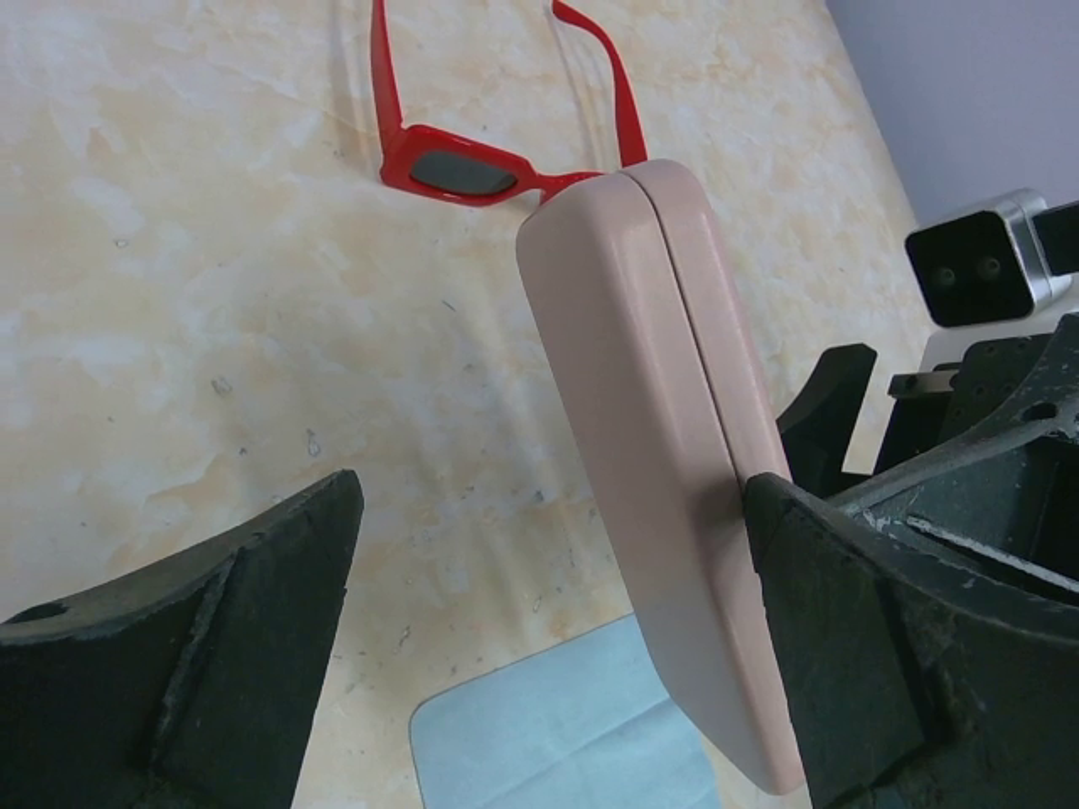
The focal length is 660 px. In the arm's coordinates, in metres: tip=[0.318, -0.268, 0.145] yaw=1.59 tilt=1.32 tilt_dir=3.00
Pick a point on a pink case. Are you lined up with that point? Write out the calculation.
Pink case: at (631, 290)
Where the gripper would land if lowered vertically: (376, 570)
Offset right in the picture ≈ 0.001 m
Offset up in the picture ≈ 0.036 m
Picture right, in the arm's axes = (cos(yaw), sin(yaw)) = (cos(1.59), sin(1.59)) = (-0.019, 1.000)
Picture up, in the arm's axes = (-sin(yaw), cos(yaw)) = (-1.000, -0.019)
Move = offset right * picture right + offset up * picture up = 0.001 * (-0.019, 1.000) + 0.036 * (-1.000, -0.019) = (-0.036, 0.000) m
Goal = tip + move = (0.318, -0.268) + (-0.036, 0.000) = (0.282, -0.268) m
Distance to move = sqrt((-0.036)^2 + 0.000^2) = 0.036 m
Lined up (within 0.02 m)? 0.036 >= 0.02, so no
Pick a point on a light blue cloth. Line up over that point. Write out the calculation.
Light blue cloth: at (575, 725)
Where the gripper would land if lowered vertically: (376, 570)
Offset right in the picture ≈ 0.094 m
Offset up in the picture ≈ -0.057 m
Picture right, in the arm's axes = (cos(yaw), sin(yaw)) = (cos(1.59), sin(1.59)) = (-0.019, 1.000)
Picture up, in the arm's axes = (-sin(yaw), cos(yaw)) = (-1.000, -0.019)
Move = offset right * picture right + offset up * picture up = 0.094 * (-0.019, 1.000) + (-0.057) * (-1.000, -0.019) = (0.055, 0.095) m
Goal = tip + move = (0.318, -0.268) + (0.055, 0.095) = (0.373, -0.173) m
Distance to move = sqrt(0.055^2 + 0.095^2) = 0.110 m
Already lined up (within 0.02 m)? 0.110 >= 0.02, so no
